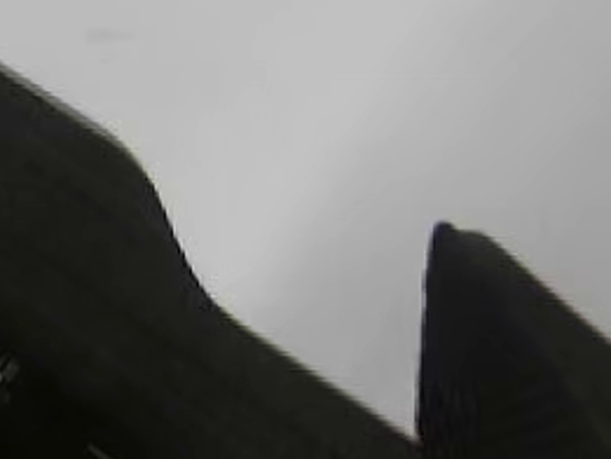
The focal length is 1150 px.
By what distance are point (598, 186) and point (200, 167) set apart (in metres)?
0.11

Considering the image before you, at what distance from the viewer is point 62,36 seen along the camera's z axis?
0.32 m

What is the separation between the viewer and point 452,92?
0.32 metres

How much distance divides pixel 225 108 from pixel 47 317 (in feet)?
2.53

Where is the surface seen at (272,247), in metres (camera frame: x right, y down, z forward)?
(-0.009, 0.005, 0.311)

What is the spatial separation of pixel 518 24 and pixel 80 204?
2.611 feet

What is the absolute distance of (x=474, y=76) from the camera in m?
0.32

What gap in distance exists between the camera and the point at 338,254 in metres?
0.31

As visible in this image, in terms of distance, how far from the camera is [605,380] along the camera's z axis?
9.4 centimetres

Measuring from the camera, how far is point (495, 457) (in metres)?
0.10

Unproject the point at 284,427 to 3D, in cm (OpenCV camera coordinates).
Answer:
(-2.0, 16.9, 103.2)

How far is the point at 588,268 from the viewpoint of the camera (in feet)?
1.02

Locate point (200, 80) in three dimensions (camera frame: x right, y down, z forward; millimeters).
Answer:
(-30, -42, 322)

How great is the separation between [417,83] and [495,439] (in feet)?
0.74

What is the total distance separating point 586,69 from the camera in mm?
323

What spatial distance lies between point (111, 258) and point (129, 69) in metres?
0.76

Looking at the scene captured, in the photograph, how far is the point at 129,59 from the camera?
0.32 metres
